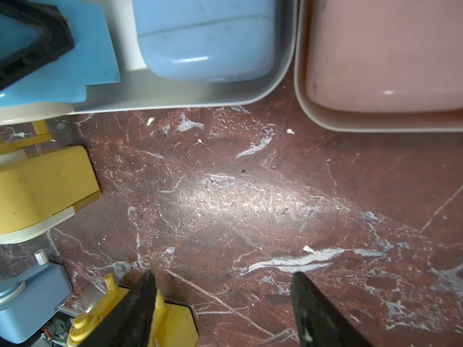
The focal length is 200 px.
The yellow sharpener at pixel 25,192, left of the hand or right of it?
Left.
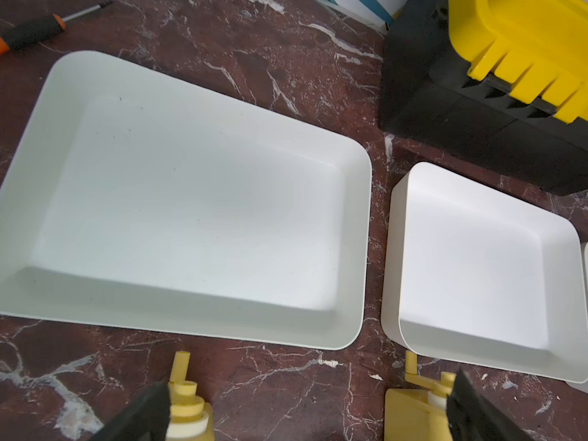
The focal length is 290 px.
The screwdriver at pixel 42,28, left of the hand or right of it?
Left.
